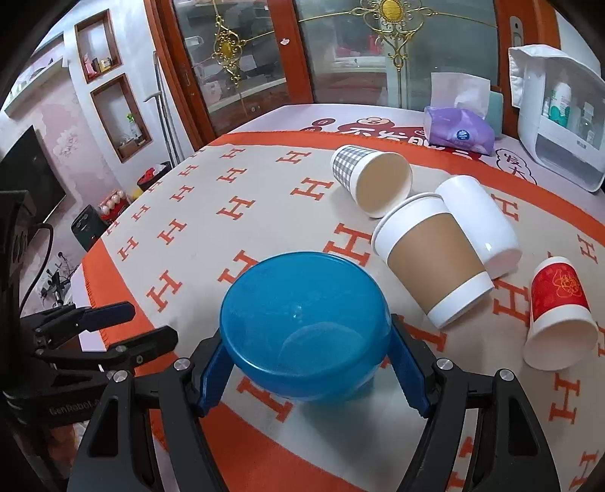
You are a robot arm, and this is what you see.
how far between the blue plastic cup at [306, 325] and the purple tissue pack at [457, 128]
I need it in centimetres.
around 45.0 centimetres
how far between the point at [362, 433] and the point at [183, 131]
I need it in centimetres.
around 156.3 centimetres
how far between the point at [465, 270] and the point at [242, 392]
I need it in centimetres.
around 18.3 centimetres
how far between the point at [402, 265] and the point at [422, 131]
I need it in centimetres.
around 42.5 centimetres
